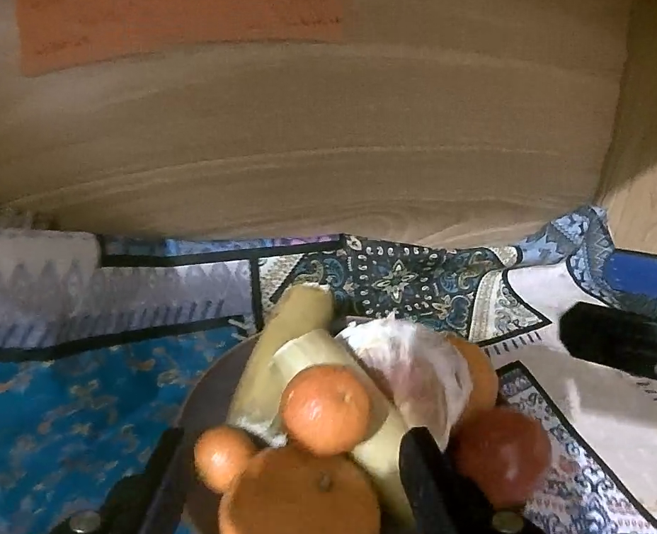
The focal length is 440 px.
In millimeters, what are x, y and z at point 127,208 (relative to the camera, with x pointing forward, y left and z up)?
(268, 133, 42)

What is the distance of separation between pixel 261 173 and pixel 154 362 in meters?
0.145

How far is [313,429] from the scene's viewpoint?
0.502 feet

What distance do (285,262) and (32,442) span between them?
0.207 m

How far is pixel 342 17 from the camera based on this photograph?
0.253 metres

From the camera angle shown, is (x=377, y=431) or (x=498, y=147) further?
(x=498, y=147)

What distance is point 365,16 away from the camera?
25.7cm

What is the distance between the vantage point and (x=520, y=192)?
38.9 cm

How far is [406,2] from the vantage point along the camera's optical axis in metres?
0.259

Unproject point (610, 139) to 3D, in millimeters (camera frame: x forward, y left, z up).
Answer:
(388, -306, 149)

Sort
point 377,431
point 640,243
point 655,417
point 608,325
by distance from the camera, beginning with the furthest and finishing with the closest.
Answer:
point 640,243 > point 655,417 > point 377,431 > point 608,325

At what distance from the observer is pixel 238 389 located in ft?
0.715

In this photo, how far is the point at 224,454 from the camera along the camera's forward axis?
0.179 m

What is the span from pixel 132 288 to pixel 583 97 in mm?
424

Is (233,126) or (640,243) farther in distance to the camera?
(640,243)

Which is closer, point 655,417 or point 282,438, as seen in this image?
point 282,438

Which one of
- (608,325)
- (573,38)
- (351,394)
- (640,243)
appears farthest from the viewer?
(640,243)

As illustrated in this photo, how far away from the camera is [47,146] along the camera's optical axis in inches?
8.83

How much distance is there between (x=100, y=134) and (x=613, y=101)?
1.533ft

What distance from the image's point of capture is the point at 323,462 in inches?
6.28

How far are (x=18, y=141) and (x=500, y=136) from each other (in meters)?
0.364

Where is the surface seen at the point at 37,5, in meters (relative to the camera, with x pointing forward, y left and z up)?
(0.176, 0.161, 0.161)

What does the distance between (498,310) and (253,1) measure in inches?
12.12
